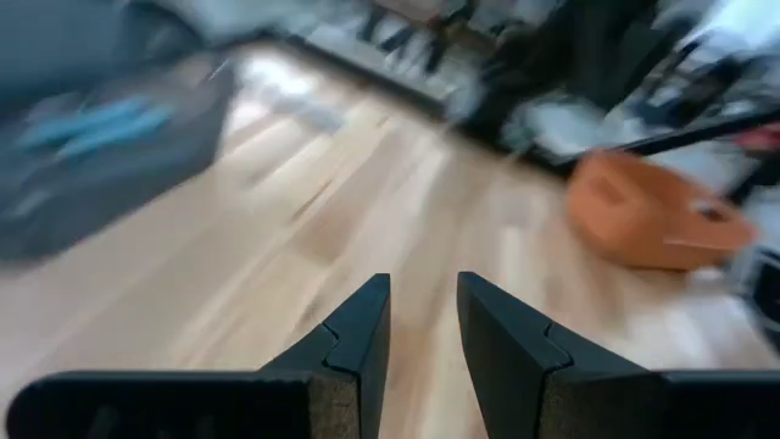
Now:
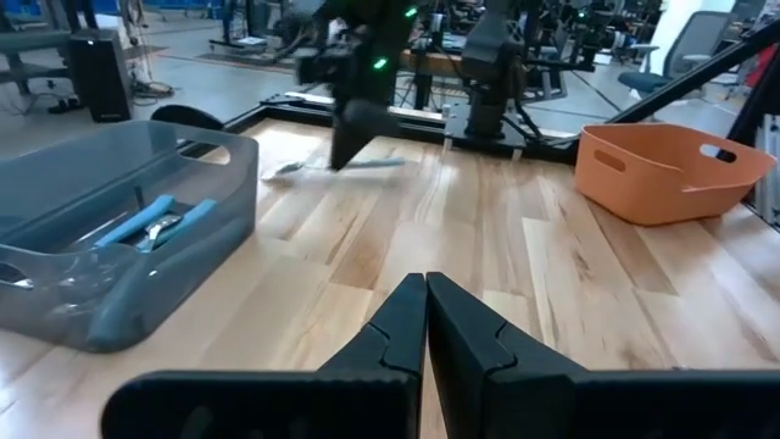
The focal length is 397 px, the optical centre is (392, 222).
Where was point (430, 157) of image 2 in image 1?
[425, 136]
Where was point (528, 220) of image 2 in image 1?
[510, 228]
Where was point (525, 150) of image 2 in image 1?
[521, 155]
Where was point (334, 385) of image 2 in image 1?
on the gripper
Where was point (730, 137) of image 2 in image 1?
[722, 199]
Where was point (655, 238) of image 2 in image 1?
[626, 280]
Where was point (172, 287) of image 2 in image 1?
[97, 209]
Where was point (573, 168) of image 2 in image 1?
[566, 186]
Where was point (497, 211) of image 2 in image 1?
[481, 211]
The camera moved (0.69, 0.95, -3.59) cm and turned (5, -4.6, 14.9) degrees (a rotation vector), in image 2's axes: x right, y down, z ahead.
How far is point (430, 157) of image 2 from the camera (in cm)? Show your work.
Same point in image 1: (425, 136)
Lens distortion: small
Without the rotation = (425, 136) rotated by (-5, 4.6, -14.9) degrees = (438, 161)
Parallax in x = 438 - 430 = 8 px, too small to triangulate
Depth ≈ 58.1 cm
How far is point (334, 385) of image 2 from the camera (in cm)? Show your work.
Same point in image 1: it moves with the camera, so can't triangulate
Depth ≈ 3.4 cm
